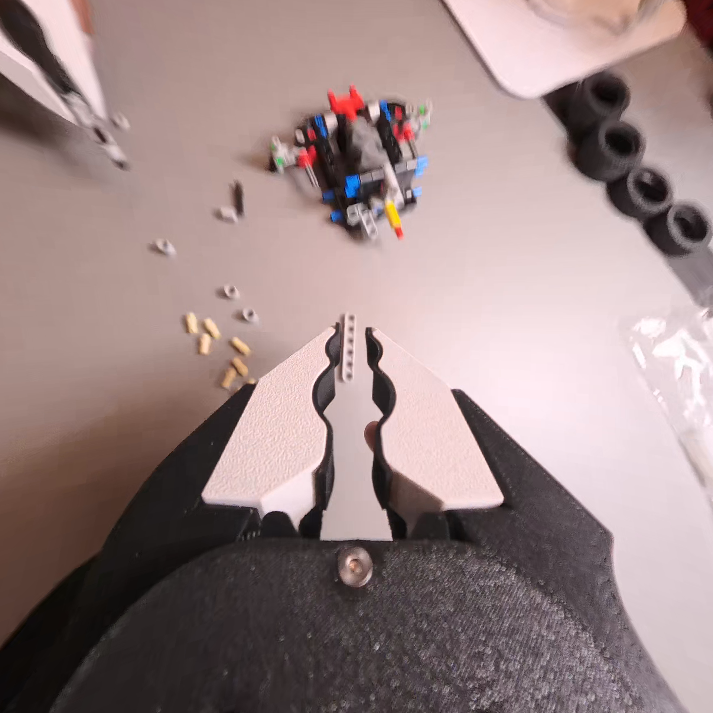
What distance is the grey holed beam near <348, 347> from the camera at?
Around 20.5 centimeters
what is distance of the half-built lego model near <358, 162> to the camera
Around 20.3 centimeters
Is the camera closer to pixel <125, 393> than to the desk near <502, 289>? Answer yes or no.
Yes
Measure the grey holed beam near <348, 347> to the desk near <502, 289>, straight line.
Around 12.5 centimeters
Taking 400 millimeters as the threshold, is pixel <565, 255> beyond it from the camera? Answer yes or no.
No
